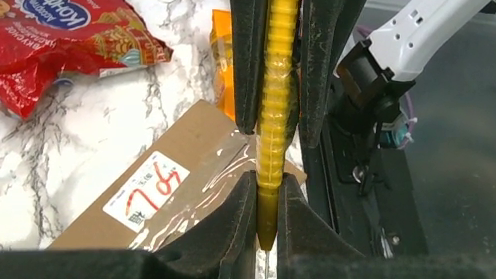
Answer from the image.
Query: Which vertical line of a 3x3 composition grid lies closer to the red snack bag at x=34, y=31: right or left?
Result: Left.
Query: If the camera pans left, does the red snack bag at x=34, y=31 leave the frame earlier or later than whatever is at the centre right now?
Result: Later.
